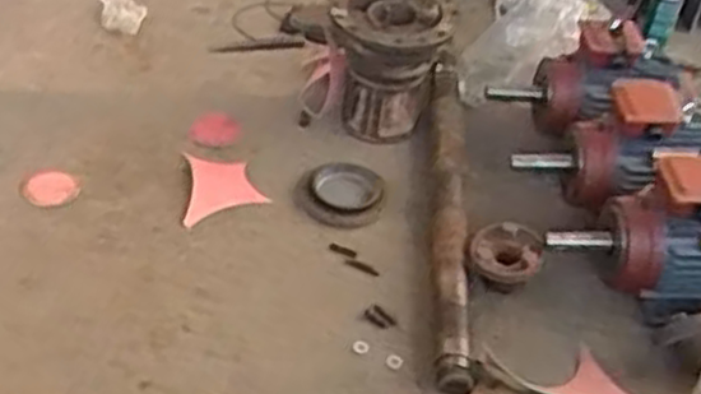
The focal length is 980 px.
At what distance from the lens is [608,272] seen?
163.1 cm

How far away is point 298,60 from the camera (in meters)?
2.00

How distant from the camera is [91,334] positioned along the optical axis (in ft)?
4.77

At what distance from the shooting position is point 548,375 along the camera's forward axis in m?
1.52

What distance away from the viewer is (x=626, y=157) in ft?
5.72

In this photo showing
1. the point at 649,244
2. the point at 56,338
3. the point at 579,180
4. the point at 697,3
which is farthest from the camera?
the point at 697,3

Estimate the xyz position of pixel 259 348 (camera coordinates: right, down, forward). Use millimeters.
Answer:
(-139, 232, 1493)

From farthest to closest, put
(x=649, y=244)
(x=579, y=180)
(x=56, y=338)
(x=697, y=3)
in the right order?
(x=697, y=3) → (x=579, y=180) → (x=649, y=244) → (x=56, y=338)

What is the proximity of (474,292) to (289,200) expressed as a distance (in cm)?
36.1

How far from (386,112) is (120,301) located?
2.126 ft

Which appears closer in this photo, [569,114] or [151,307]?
[151,307]

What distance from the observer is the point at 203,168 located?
1.74 m

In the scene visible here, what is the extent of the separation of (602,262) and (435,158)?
1.340 feet

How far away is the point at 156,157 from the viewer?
5.623 ft

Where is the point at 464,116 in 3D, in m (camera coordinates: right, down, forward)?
(0.246, -0.173, 2.115)

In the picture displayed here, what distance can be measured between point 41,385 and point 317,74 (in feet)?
2.76

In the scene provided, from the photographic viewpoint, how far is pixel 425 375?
1491 millimetres

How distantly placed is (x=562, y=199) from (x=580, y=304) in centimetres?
26.1

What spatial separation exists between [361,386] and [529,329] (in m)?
0.30

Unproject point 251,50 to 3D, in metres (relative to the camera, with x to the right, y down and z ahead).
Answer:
(-0.209, -0.311, 2.059)

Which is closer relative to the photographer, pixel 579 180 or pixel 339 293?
pixel 339 293

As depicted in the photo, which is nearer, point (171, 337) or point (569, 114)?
point (171, 337)

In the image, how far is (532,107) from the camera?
6.413 feet
